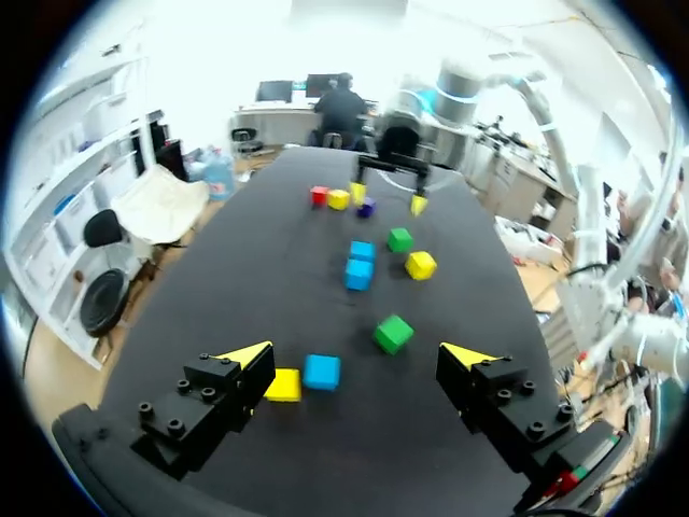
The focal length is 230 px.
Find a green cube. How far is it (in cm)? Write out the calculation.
Pixel: (393, 333)
Edge pixels: (381, 345), (404, 322)
Size in pixels = √((404 - 381)² + (345 - 322)²) = 33 px
Physical size ≈ 3.9 cm
Depth = focal length · physical size / size in pixels = 230 · 3.9 / 33 = 27.2 cm
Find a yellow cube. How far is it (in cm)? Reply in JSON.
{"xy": [420, 264], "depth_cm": 33.9}
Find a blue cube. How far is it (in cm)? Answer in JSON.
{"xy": [321, 371], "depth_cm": 20.9}
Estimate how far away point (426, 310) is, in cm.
31.6
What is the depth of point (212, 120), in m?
1.86
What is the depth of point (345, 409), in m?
0.21
